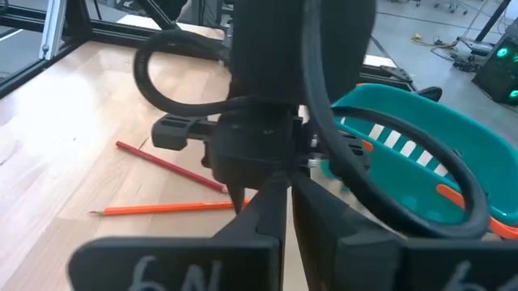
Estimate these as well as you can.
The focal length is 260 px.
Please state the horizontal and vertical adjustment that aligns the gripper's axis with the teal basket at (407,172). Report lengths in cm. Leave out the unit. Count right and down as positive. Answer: [14.0, 6.4]
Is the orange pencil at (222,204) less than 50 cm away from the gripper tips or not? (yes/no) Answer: Yes.
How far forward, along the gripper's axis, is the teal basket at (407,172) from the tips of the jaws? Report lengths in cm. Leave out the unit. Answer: 14.5
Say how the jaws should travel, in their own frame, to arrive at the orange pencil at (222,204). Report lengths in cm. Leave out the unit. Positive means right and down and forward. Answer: [-5.4, 11.7, 16.7]
